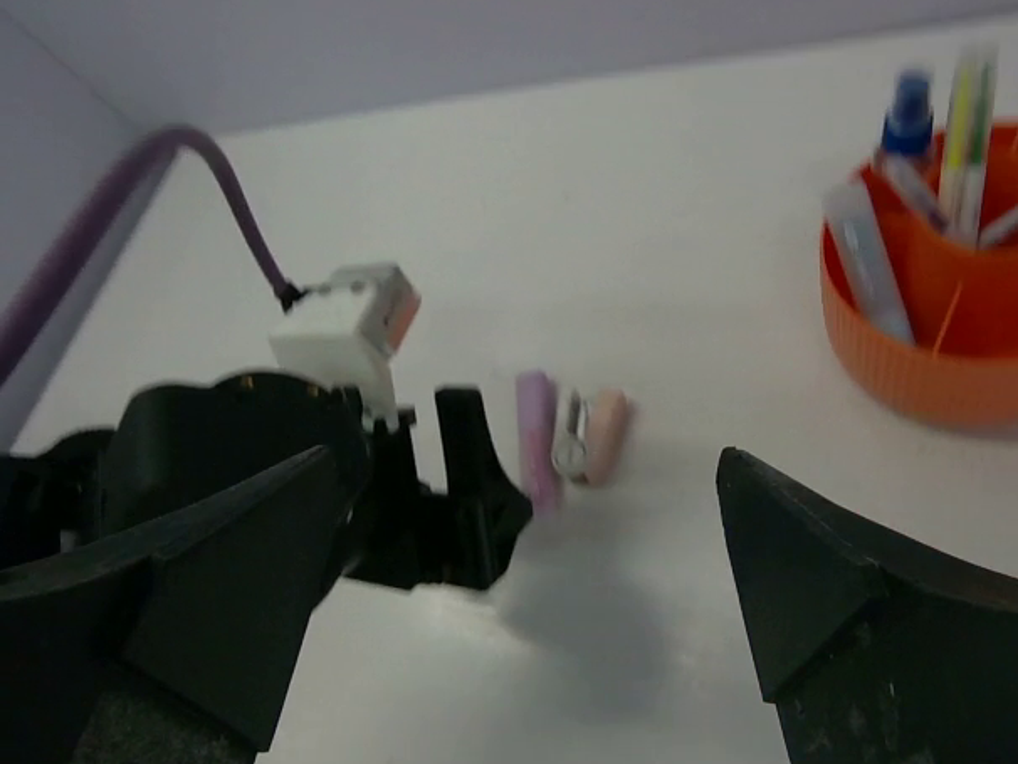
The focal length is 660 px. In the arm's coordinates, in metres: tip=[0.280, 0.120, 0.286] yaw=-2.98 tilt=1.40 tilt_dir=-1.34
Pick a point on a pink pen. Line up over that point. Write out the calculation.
Pink pen: at (535, 392)
Spot straight below the gripper: (723, 635)
Offset right in the picture ≈ -0.111 m
Offset up in the picture ≈ 0.166 m
Picture right, in the arm's axes = (cos(yaw), sin(yaw)) = (cos(-2.98), sin(-2.98)) = (-0.987, -0.161)
Picture up, in the arm's axes = (-sin(yaw), cos(yaw)) = (0.161, -0.987)
Move = offset right × picture right + offset up × picture up = -0.111 × (-0.987, -0.161) + 0.166 × (0.161, -0.987) = (0.136, -0.146) m
Target = tip + move = (0.280, 0.120) + (0.136, -0.146) = (0.416, -0.026) m
Distance to move = √(0.136² + (-0.146)²) = 0.200 m
Lined up before moving (within 0.02 m)? 0.200 ≥ 0.02, so no
